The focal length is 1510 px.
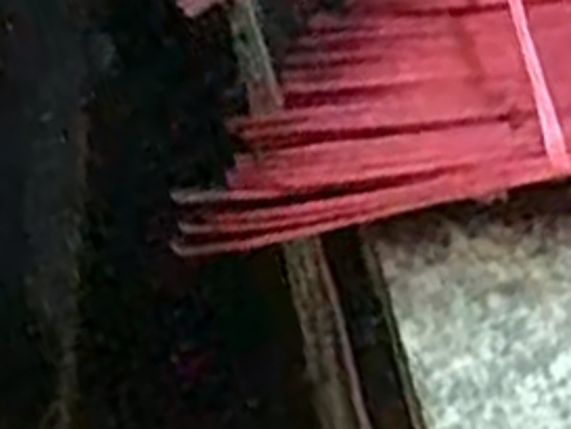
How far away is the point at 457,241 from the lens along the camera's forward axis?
470 mm

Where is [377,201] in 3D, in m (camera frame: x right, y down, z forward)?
(0.027, -0.004, 0.438)

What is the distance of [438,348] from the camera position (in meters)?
0.437

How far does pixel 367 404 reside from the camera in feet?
1.529

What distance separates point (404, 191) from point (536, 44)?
0.212 feet

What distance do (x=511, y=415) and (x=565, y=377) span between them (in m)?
0.022

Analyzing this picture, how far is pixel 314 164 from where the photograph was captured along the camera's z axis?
447mm

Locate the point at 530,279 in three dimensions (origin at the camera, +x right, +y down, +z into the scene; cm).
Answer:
(7.5, 2.0, 45.9)

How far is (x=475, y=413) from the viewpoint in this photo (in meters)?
0.421

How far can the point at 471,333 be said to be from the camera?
0.442 meters

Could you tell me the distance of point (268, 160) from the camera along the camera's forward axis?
1.478 feet

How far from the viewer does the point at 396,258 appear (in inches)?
18.31

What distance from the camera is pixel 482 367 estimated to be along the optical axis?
0.432 m

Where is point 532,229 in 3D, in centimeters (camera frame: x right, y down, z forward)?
(7.8, 0.5, 47.4)
